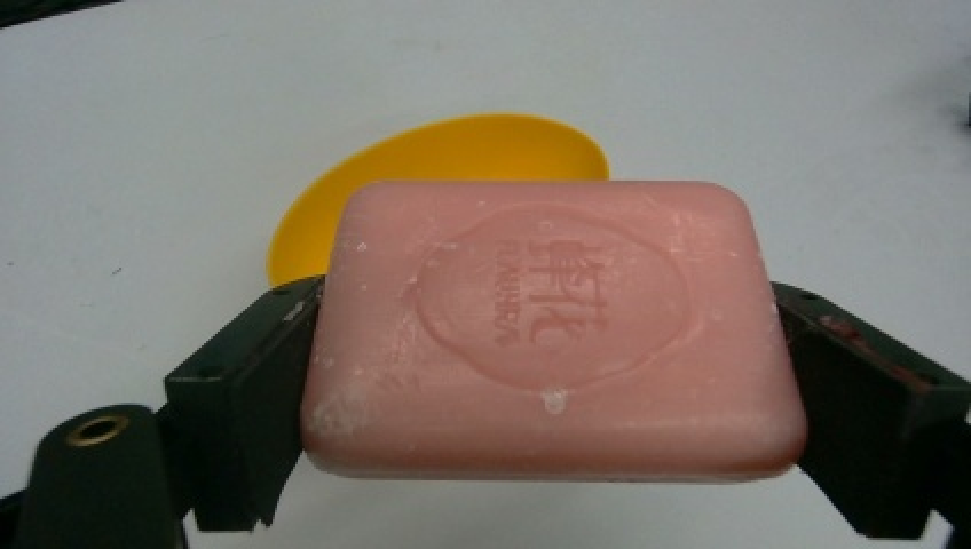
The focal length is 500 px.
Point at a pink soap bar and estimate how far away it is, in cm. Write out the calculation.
Position in the image: (550, 341)
Edges: (319, 331), (779, 331)
Apparent size = 779 − 319 = 460 px
Physical size ≈ 7.2 cm
Distance = focal length × physical size ÷ apparent size = 500 × 7.2 ÷ 460 = 7.8 cm
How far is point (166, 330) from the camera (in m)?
0.202
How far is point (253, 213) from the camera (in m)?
0.233
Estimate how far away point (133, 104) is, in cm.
26.1
